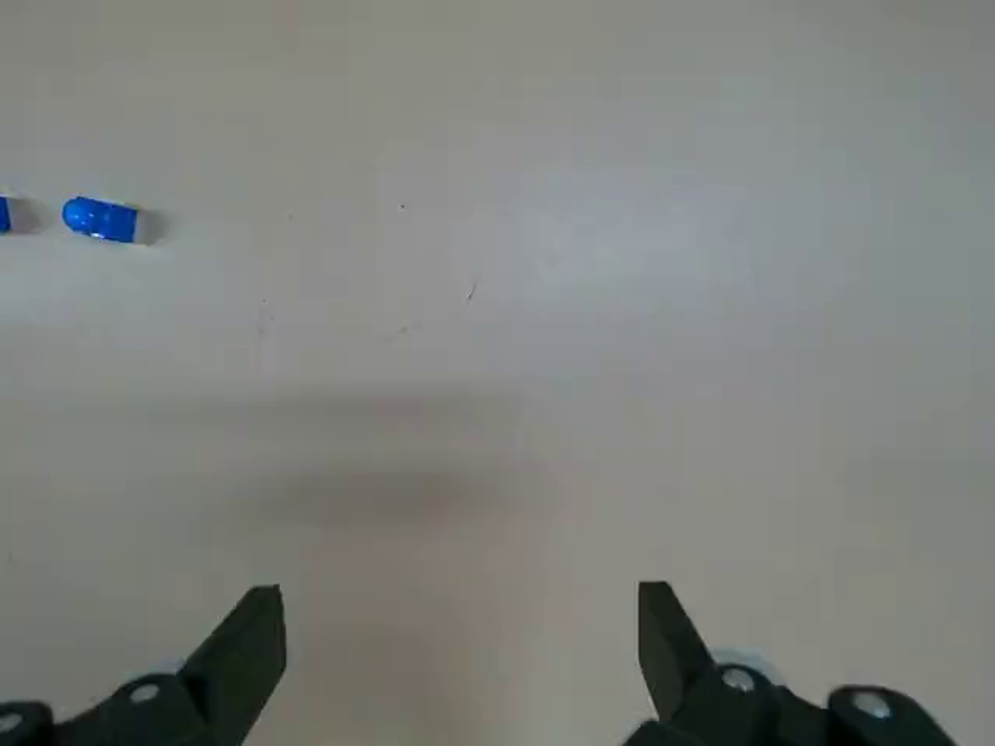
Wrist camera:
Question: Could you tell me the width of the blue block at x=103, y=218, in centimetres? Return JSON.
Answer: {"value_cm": 3.1}

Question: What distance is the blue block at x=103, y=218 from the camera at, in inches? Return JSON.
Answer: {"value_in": 19.5}

